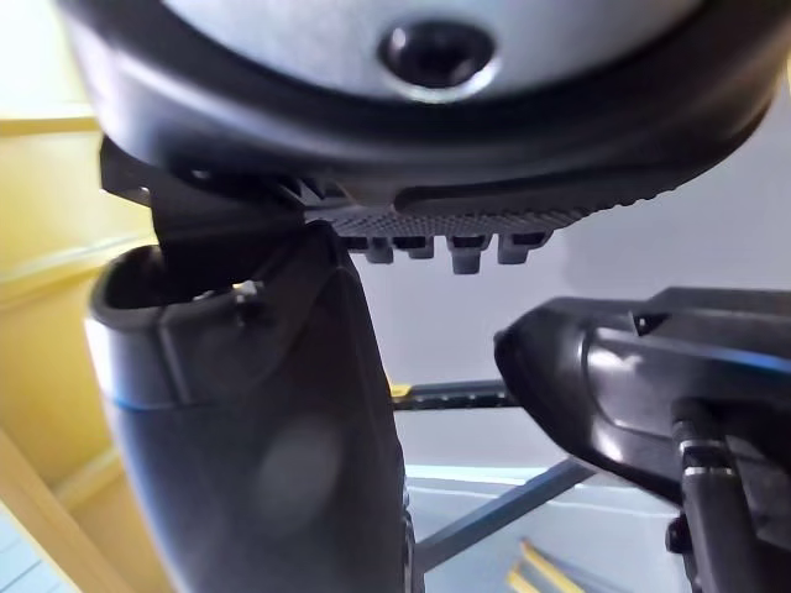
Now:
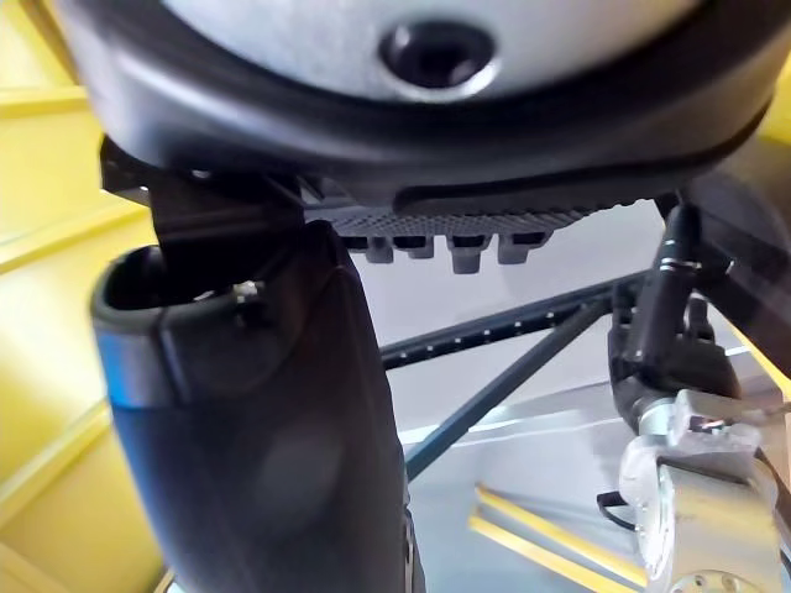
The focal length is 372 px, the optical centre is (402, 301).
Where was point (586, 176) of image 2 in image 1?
on the gripper
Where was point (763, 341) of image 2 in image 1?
out of view
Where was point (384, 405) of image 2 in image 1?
on the gripper
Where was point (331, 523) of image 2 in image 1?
on the gripper
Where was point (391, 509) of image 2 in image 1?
on the gripper
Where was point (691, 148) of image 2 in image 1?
on the gripper
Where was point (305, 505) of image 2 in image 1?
on the gripper
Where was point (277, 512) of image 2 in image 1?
on the gripper
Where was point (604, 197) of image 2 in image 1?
on the gripper
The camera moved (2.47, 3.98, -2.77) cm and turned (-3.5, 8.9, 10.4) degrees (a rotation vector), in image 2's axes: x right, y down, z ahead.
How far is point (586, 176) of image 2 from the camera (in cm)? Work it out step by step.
Match in image 1: it moves with the camera, so can't triangulate
Estimated depth ≈ 5.5 cm
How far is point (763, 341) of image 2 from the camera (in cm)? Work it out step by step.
Match in image 1: out of view, so can't triangulate
Estimated depth ≈ 20.0 cm
